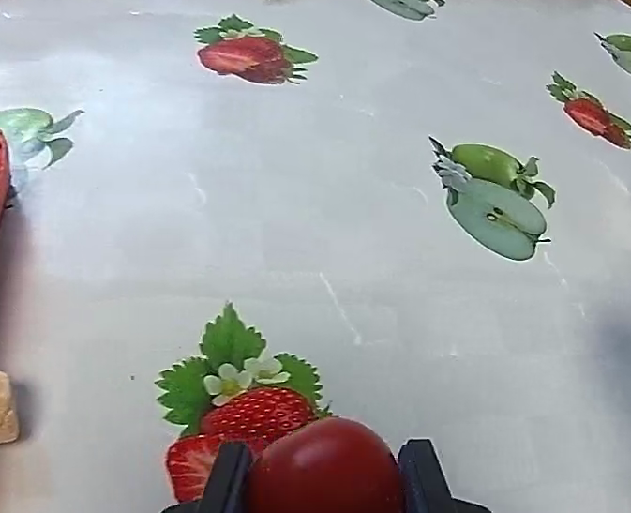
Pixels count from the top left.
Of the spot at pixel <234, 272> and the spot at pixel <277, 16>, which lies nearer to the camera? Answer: spot at pixel <234, 272>
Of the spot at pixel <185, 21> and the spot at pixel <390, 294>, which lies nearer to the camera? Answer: spot at pixel <390, 294>
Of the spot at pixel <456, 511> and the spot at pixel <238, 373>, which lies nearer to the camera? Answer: spot at pixel <456, 511>
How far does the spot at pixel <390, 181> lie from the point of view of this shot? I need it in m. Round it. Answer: 0.29
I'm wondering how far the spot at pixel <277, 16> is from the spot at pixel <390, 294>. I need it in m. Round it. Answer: 0.25
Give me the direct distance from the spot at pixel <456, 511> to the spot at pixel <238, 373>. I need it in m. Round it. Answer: 0.13
